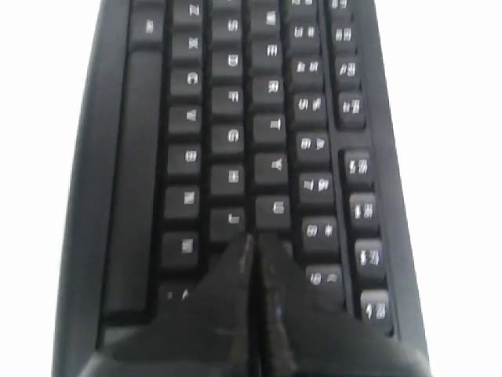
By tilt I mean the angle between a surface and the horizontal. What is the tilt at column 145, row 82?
6°
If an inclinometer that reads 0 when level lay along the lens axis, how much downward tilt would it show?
74°
